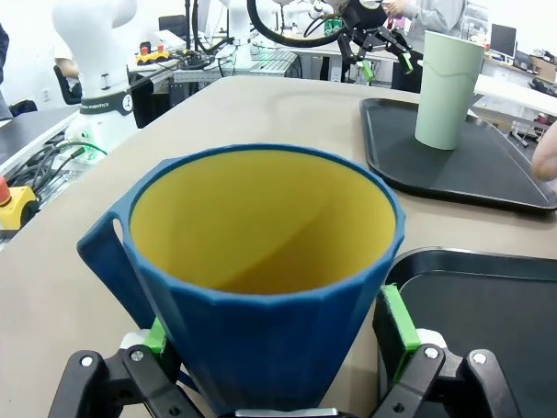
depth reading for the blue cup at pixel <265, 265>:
151 millimetres
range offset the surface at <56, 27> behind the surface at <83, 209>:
168 millimetres
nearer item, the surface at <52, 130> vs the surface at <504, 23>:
the surface at <52, 130>
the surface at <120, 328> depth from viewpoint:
188 millimetres
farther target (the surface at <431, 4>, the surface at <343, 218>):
the surface at <431, 4>
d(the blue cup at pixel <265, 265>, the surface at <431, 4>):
2030 millimetres
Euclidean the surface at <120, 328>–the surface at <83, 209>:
167 millimetres
